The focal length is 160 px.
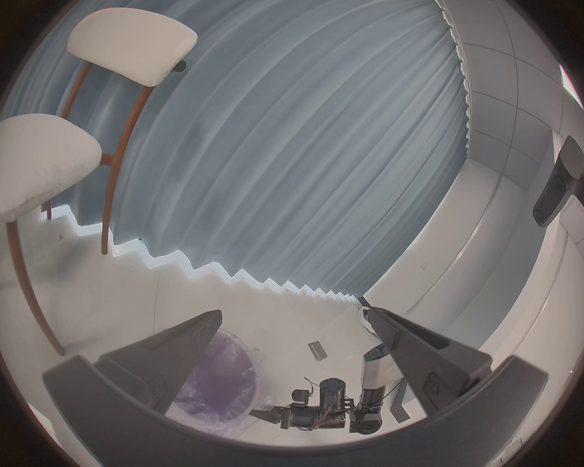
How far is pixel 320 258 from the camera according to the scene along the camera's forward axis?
1152 millimetres

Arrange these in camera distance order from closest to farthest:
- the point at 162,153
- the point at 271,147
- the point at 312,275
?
1. the point at 162,153
2. the point at 271,147
3. the point at 312,275

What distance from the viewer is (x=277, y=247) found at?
0.917 meters

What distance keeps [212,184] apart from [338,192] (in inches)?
26.54

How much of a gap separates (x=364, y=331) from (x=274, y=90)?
76.30 inches

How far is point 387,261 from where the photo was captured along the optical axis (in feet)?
5.484

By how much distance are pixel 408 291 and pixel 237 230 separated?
2.068 m

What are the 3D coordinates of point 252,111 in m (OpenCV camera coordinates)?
(-0.144, -0.453, 0.482)

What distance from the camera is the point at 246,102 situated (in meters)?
0.454

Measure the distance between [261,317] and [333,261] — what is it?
72.5cm

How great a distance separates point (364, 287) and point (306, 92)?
201.7 cm

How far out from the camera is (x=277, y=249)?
92.0 centimetres

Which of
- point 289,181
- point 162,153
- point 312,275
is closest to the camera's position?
point 162,153

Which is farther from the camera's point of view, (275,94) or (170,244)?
(170,244)

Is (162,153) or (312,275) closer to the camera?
(162,153)

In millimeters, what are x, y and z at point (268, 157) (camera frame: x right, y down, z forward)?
(-94, -313, 597)

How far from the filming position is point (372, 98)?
0.594 meters

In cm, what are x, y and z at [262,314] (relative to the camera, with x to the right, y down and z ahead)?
(-15.3, 43.4, 78.8)

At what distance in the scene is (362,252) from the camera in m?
1.337

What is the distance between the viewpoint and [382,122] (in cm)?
71.7

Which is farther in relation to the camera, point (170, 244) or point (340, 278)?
point (340, 278)

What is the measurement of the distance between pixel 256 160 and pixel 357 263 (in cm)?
122.4

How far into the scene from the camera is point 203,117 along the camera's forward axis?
0.425 meters
